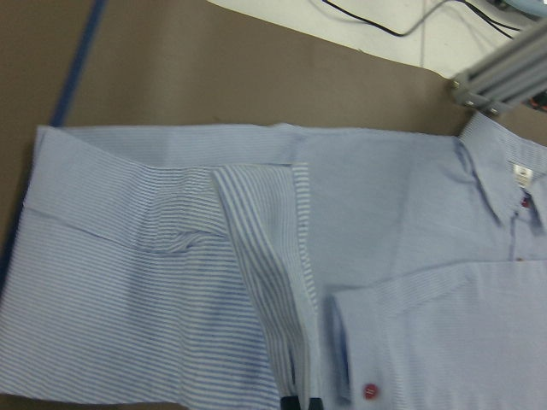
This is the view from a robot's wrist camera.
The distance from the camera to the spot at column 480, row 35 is 0.643 metres.
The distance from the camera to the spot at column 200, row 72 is 0.347 metres.
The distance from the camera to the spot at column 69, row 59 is 0.308 metres.
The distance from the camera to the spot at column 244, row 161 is 0.345 metres.
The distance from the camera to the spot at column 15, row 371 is 0.256 metres.
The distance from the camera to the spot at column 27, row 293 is 0.267 metres.
